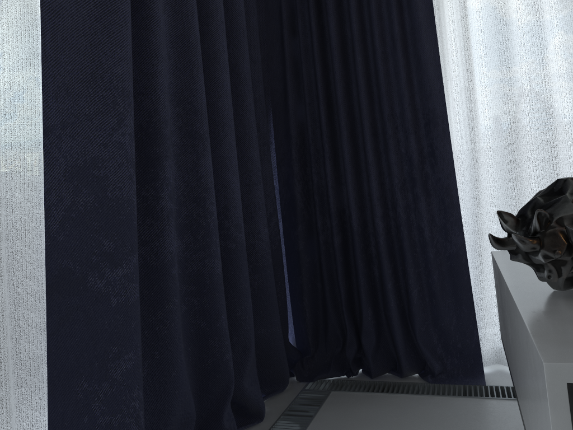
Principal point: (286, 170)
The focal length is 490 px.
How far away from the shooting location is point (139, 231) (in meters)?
1.19

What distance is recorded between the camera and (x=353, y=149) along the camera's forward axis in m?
1.90

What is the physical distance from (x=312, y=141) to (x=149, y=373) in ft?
3.48

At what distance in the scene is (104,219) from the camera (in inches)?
39.3

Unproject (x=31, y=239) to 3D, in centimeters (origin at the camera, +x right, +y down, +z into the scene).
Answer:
(-46, 12, 89)

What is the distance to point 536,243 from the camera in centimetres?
57

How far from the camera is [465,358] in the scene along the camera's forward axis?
1758mm

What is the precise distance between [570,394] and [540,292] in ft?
0.71

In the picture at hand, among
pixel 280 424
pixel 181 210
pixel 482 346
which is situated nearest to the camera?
pixel 181 210

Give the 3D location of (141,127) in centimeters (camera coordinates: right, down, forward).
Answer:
(-35, -11, 121)

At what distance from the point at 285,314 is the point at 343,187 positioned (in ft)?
1.78

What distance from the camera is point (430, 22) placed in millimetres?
1825

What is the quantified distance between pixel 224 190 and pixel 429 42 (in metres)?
0.95

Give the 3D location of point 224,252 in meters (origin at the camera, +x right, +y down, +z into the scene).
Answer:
(-0.19, 0.25, 1.48)

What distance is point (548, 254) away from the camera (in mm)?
574

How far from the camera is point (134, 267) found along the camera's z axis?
1.04m

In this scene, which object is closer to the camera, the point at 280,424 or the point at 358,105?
the point at 280,424

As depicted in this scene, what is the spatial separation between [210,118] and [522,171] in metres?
1.12

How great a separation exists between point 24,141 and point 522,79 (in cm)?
164

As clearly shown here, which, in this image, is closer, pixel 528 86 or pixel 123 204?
pixel 123 204

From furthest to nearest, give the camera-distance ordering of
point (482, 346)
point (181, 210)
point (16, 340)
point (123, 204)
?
point (482, 346) > point (181, 210) > point (123, 204) > point (16, 340)

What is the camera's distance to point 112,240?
101 centimetres

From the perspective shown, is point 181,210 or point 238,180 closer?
point 181,210
